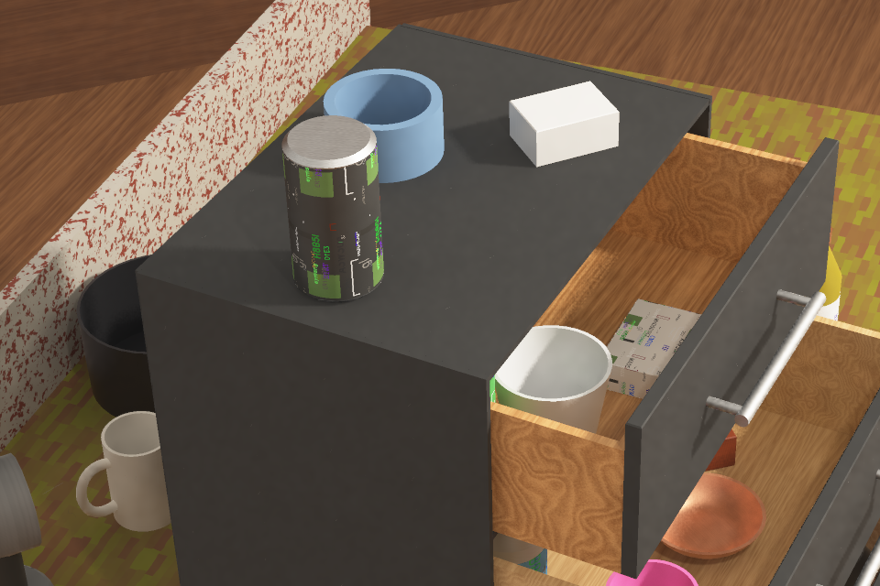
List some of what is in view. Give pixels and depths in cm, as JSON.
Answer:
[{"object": "bowl", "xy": [717, 519], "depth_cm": 174.4}, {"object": "box", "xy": [564, 124], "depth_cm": 163.6}]

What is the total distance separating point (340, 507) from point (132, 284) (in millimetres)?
678

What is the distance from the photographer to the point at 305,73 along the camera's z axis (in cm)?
260.2

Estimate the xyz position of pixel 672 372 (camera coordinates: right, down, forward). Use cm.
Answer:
(16.0, 5.5, 145.1)

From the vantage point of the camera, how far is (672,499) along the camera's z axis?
1517 mm

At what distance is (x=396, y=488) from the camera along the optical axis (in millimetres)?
1544

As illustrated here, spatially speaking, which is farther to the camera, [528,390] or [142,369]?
[142,369]

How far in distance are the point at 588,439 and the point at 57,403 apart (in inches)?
33.98

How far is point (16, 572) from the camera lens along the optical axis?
6.007ft

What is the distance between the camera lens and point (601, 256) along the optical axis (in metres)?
1.800

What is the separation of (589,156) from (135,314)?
28.38 inches

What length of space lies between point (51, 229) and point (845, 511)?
8.117 feet

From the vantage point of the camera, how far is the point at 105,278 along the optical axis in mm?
2168

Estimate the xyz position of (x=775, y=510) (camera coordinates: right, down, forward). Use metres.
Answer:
(0.279, 0.181, 1.757)

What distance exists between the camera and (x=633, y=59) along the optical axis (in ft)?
14.021

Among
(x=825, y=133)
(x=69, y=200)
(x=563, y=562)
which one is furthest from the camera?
(x=69, y=200)

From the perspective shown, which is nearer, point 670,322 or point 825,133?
point 670,322

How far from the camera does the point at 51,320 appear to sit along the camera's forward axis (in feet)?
6.987
